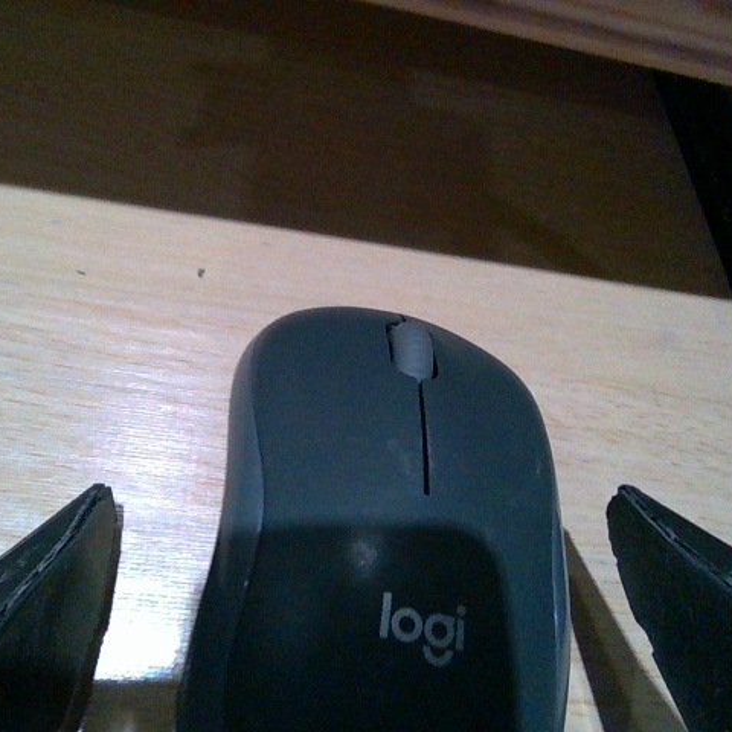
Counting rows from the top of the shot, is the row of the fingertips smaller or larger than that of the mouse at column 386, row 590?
smaller

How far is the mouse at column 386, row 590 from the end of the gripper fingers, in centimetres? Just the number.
2.2

